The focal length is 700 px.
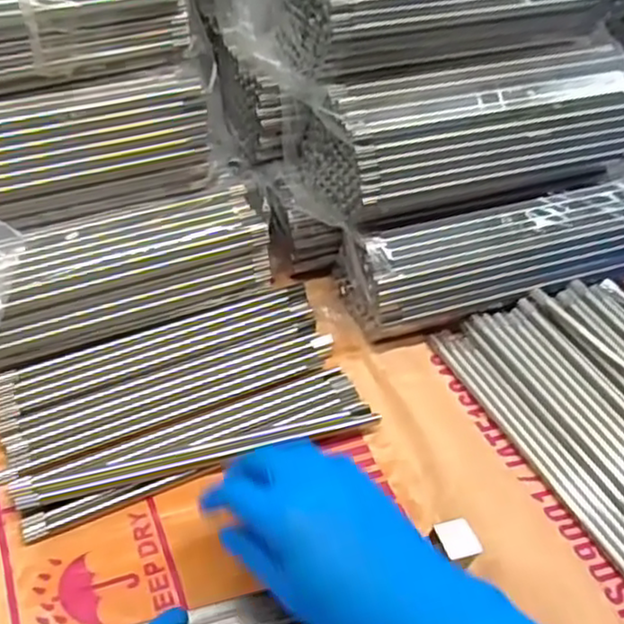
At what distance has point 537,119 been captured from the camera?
52.6 centimetres

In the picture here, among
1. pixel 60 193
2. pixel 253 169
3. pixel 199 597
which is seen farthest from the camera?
pixel 253 169

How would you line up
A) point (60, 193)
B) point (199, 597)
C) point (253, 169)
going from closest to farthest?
point (199, 597), point (60, 193), point (253, 169)

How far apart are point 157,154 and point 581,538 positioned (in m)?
0.370

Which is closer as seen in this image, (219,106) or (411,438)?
(411,438)

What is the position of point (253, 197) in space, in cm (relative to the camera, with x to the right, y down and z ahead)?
(-4.5, -8.5, 52.6)

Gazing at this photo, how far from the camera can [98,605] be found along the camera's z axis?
366 mm

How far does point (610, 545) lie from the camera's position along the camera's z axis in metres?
0.445

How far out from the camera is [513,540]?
0.429m

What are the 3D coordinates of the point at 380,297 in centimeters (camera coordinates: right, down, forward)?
(4.6, -1.0, 50.1)

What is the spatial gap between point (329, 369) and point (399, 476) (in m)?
0.095

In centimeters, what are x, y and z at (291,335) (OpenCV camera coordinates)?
(-1.6, 1.8, 51.9)

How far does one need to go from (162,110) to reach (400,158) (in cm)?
16.3

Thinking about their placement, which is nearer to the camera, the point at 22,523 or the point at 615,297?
the point at 22,523

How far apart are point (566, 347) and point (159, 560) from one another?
326 millimetres

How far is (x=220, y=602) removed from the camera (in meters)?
0.373

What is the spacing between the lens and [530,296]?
0.550 meters

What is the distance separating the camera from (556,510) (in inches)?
18.05

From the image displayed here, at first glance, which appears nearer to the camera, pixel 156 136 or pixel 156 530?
pixel 156 530

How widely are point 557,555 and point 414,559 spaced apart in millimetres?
142

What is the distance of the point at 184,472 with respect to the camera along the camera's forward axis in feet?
1.406

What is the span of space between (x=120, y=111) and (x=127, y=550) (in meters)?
0.286

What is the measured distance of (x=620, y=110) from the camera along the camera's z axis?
1.786ft
